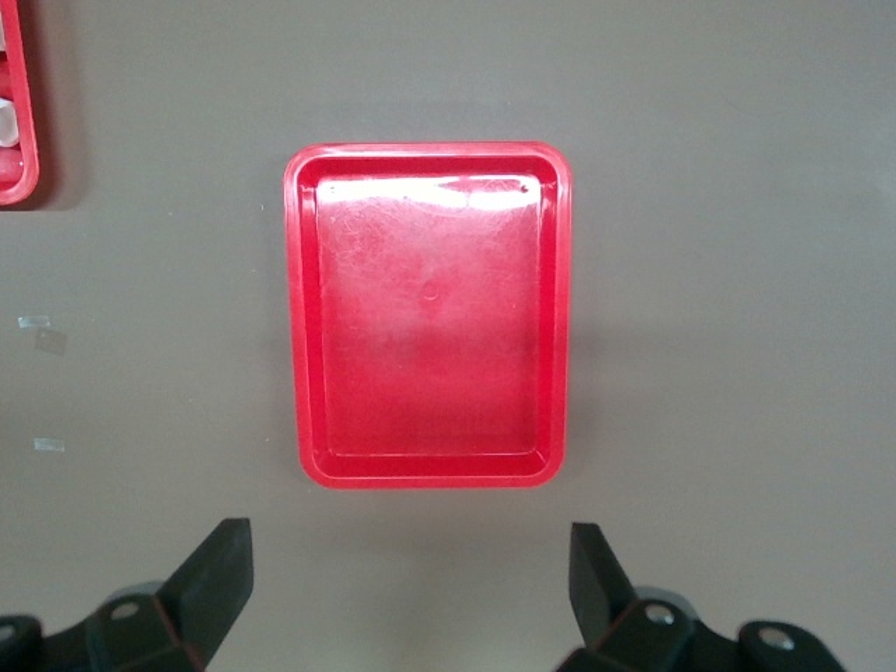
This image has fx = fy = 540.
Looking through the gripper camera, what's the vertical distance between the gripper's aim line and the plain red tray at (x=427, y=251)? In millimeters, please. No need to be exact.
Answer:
Up 101 millimeters
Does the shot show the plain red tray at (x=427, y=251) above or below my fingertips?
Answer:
Above
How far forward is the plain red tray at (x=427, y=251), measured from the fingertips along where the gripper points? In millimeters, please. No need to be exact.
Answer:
384 millimeters
